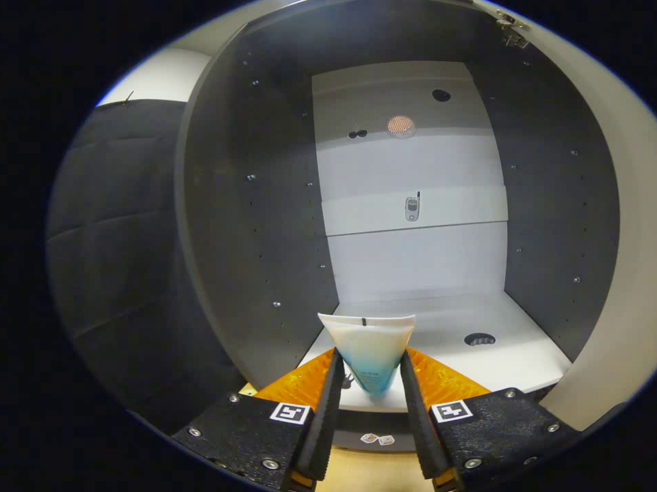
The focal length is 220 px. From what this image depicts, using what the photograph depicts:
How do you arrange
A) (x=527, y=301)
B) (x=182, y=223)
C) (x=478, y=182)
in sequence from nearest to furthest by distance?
(x=182, y=223) → (x=527, y=301) → (x=478, y=182)

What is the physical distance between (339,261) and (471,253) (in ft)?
0.797

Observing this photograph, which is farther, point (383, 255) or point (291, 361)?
point (383, 255)

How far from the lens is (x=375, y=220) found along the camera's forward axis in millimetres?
378

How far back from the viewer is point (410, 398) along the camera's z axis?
7.3cm

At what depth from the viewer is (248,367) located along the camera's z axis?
0.570 ft

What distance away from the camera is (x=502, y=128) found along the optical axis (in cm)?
23.4

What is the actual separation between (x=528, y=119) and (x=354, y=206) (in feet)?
1.078

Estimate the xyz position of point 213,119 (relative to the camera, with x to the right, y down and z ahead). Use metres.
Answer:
(-0.117, -0.135, 0.158)

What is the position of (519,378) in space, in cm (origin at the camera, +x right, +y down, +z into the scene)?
(18.6, 16.0, 12.6)

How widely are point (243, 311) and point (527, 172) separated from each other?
39.6 cm

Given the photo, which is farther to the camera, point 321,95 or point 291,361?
point 321,95

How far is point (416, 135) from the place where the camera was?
334 millimetres

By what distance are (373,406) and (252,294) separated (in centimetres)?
17.4

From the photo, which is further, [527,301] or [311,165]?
[311,165]

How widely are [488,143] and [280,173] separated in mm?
356

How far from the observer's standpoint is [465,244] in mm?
332

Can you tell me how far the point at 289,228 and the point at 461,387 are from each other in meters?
0.268

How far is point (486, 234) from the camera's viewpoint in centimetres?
31.4

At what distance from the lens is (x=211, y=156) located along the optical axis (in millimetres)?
165

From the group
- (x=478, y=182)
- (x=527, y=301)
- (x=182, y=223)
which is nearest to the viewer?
(x=182, y=223)

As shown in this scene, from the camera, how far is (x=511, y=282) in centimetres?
28.9

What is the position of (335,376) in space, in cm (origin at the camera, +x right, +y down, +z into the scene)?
(0.0, 8.0, 10.2)
